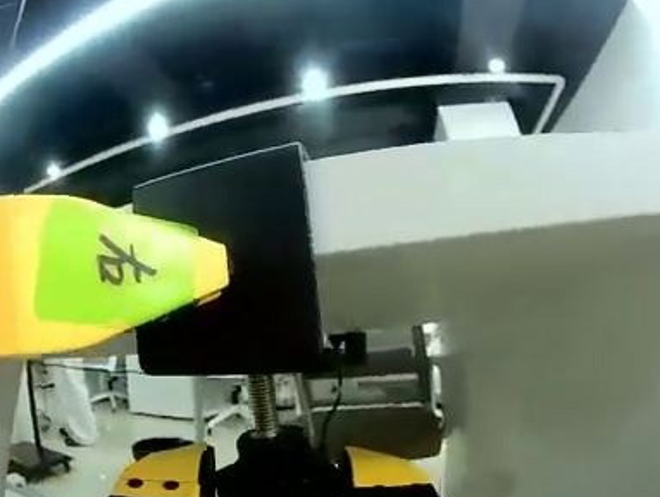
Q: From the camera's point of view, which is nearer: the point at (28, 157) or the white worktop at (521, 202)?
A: Looks like the white worktop at (521, 202).
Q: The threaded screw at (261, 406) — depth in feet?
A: Its depth is about 0.3 ft.
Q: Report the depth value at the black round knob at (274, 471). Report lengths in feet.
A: Approximately 0.3 ft.
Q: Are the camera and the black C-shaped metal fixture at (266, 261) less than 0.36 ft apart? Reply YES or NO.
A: YES
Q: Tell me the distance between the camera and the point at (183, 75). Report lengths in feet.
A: Roughly 9.2 ft from the viewpoint.
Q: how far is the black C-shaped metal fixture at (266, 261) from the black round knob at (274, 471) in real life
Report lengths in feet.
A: The distance is about 0.2 ft.
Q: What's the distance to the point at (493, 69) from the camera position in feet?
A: Roughly 10.1 ft from the viewpoint.
